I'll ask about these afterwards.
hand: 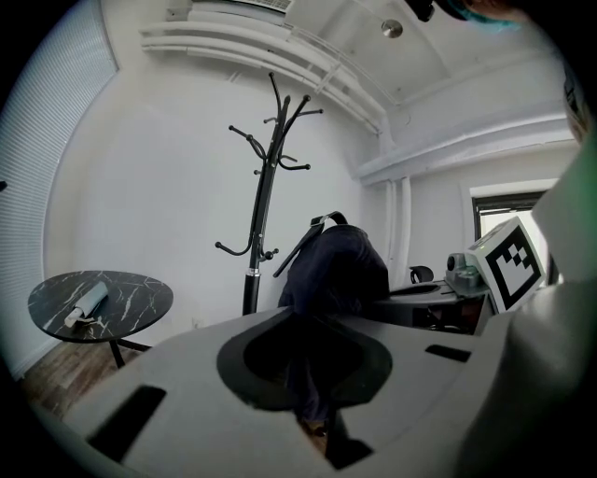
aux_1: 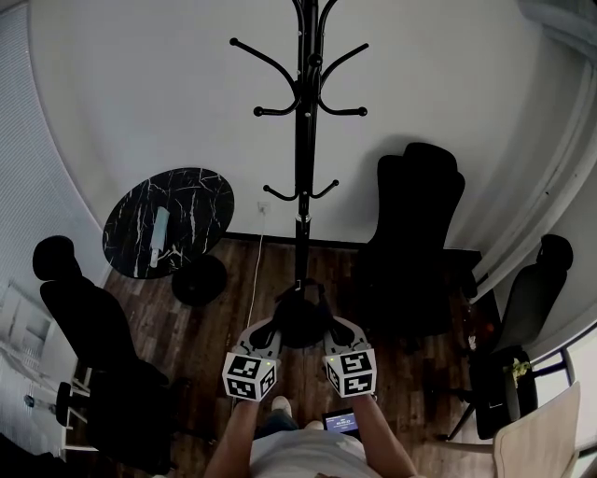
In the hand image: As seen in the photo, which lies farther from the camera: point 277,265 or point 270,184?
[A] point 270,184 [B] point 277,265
[B]
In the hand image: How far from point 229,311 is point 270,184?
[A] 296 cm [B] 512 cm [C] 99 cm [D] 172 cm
[C]
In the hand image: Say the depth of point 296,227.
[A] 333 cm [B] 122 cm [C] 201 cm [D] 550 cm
[B]
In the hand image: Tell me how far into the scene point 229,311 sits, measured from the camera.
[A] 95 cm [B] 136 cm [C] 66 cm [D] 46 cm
[A]
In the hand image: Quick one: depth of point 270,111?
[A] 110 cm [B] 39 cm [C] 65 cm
[A]
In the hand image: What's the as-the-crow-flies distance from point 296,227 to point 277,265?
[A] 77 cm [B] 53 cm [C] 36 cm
[C]
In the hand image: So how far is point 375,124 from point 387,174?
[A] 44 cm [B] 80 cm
[B]
